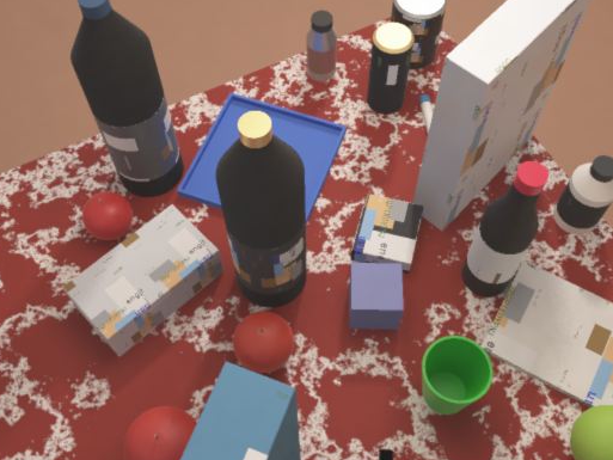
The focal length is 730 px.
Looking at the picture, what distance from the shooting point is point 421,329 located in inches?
34.94

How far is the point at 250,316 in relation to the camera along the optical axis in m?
0.839

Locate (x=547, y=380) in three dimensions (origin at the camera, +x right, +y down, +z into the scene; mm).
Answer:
(278, 173, 846)

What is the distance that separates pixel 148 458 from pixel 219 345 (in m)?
0.173

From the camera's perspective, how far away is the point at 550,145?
1839 millimetres

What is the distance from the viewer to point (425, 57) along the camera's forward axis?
1.065 metres

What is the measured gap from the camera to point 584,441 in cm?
76.3

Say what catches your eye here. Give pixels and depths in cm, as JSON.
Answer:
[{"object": "bottle", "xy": [587, 195], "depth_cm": 87.9}, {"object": "box", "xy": [387, 232], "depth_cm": 92.0}, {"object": "block", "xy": [375, 295], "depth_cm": 84.5}]

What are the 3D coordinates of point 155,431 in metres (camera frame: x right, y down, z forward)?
(-0.154, 0.207, 0.753)

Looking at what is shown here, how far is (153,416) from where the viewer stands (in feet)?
2.517

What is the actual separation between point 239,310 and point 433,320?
23.7cm

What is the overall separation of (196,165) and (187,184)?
0.032 metres

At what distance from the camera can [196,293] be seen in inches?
35.87

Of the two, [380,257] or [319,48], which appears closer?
[380,257]

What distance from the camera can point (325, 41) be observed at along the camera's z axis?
101.0cm

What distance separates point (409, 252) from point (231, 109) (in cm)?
34.1
